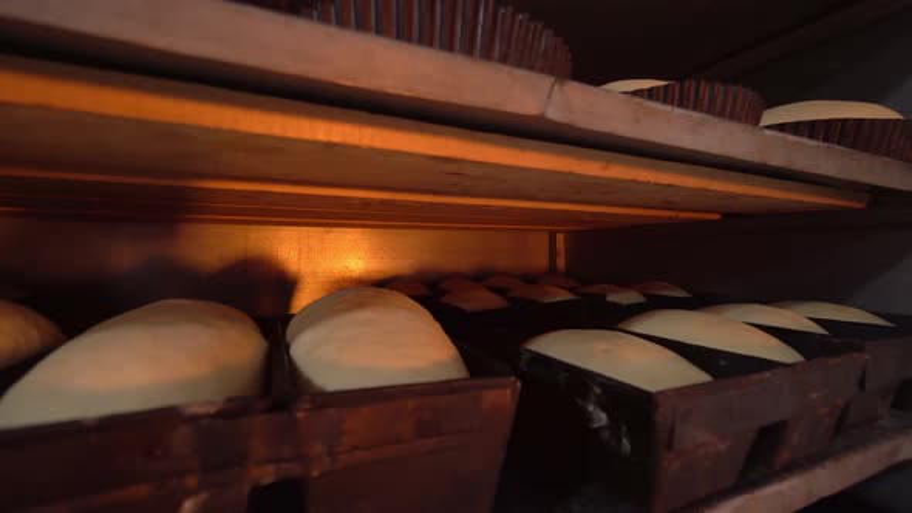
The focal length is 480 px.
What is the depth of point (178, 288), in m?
0.577
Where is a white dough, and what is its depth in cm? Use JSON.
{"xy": [620, 357], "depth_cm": 35.4}
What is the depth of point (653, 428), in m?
0.270
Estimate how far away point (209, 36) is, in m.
0.209
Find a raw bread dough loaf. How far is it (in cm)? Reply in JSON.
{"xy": [711, 334], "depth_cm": 41.5}
